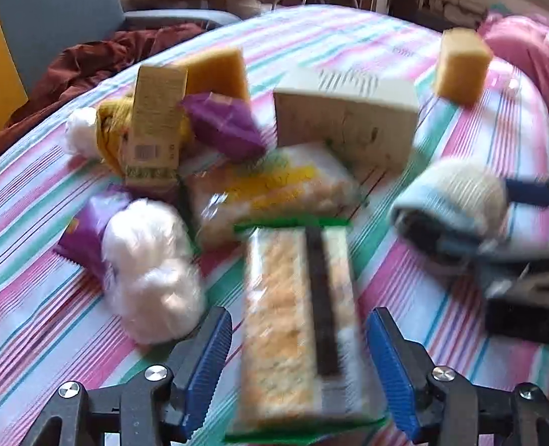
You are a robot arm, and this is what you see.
Of the point at (243, 416) and the point at (505, 224), the shallower in depth is the point at (243, 416).
Of the point at (98, 19) and the point at (254, 256), the shallower in depth is the point at (254, 256).
Of the point at (153, 174) and the point at (204, 427), the shallower in depth is the point at (204, 427).
Along the camera's viewing axis, the point at (36, 233) is 19.3 cm out.
The estimated distance from the point at (36, 233) to the point at (505, 224) is 35.3 cm.
